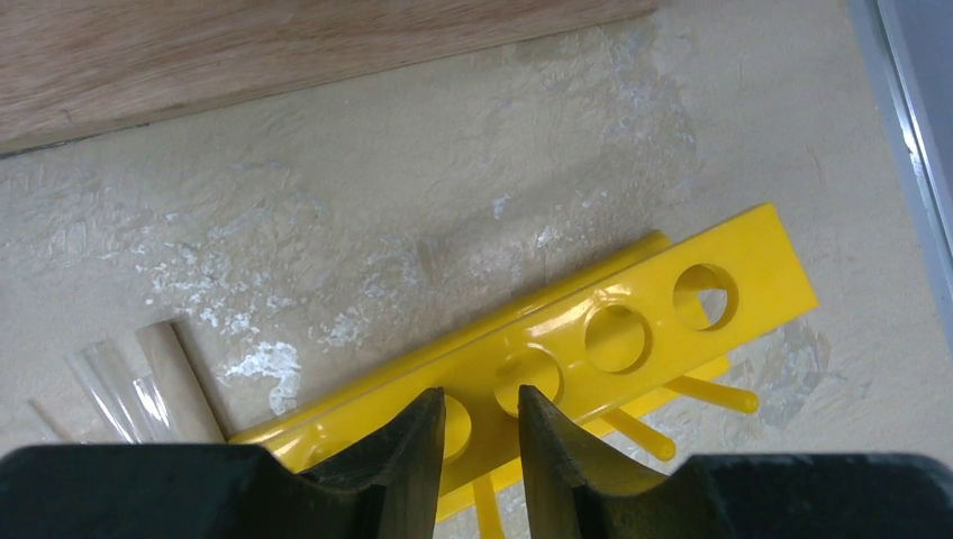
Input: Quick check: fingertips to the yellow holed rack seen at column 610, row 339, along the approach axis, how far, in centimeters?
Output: approximately 1.8 cm
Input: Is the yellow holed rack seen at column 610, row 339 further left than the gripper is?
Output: no
